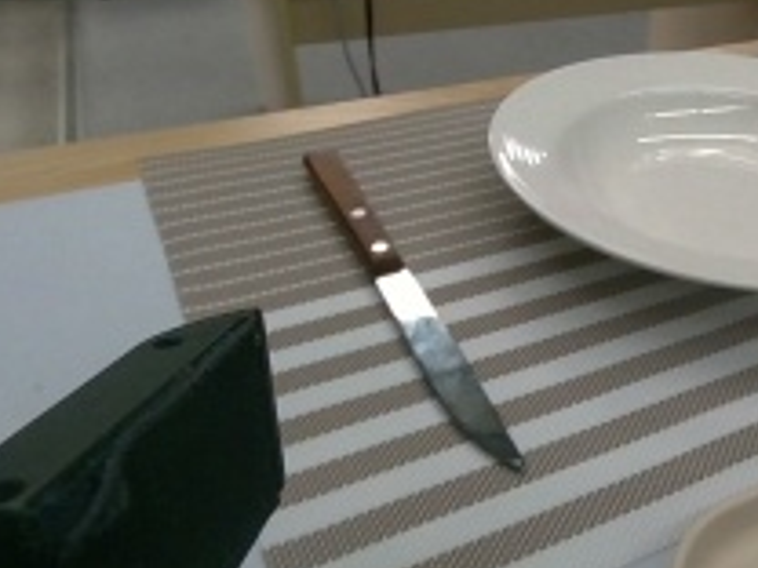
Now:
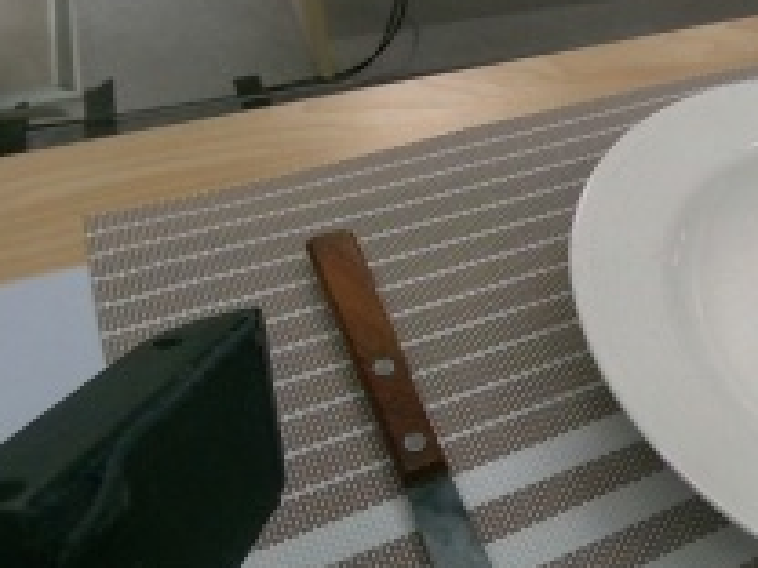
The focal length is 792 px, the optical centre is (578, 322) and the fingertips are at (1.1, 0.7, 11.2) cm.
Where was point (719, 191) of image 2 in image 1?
[601, 117]
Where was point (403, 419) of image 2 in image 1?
[371, 235]
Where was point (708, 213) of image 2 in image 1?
[594, 129]
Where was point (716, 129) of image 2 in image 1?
[592, 82]
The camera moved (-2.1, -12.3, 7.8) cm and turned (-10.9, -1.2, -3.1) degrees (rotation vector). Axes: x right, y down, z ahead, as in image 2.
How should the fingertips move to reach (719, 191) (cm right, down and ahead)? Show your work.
Same point in image 1: (601, 117)
Lens distortion: small
Corrected for the turn = (601, 117) rotated by (10.9, 1.2, 3.1) degrees = (636, -52)
Shift in y = -52 − 191 = -243 px
Pixels from centre = -52 − 322 = -374 px
Depth = (focal length × move down − pixels from centre × move ahead) / shift = (792 × (-12.3) − (-374) × 7.8) / (-243) = (-9741.6 − (-2917.2)) / (-243) = -6824.4 / (-243) = 28.1 cm
Right of the camera = (x − centre x) × depth / focal length = (719 − 578) × 28.1 / 792 = 5.0 cm
Down from the camera = (y − centre y) × depth / focal length = (191 − 322) × 28.1 / 792 = -4.6 cm
From the fingertips = (right, down, depth) − fingertips = (5.0, -4.6, 28.1) − (1.1, 0.7, 11.2) = (3.9, -5.3, 16.9) cm
Would the fingertips close on that exact spot? no
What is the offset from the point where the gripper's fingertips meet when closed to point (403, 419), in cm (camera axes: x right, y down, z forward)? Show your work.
Same point in image 1: (371, 235)
Lens distortion: small
Corrected for the turn = (371, 235) rotated by (10.9, 1.2, 3.1) degrees = (390, 67)
Shift in y = 67 − 419 = -352 px
Pixels from centre = 67 − 322 = -255 px
Depth = (focal length × move down − pixels from centre × move ahead) / shift = (792 × (-12.3) − (-255) × 7.8) / (-352) = (-9741.6 − (-1989)) / (-352) = -7752.6 / (-352) = 22.0 cm
Right of the camera = (x − centre x) × depth / focal length = (403 − 578) × 22.0 / 792 = -4.9 cm
Down from the camera = (y − centre y) × depth / focal length = (419 − 322) × 22.0 / 792 = 2.7 cm
From the fingertips = (right, down, depth) − fingertips = (-4.9, 2.7, 22.0) − (1.1, 0.7, 11.2) = (-6.0, 2.0, 10.8) cm
Would the fingertips close on that exact spot? no
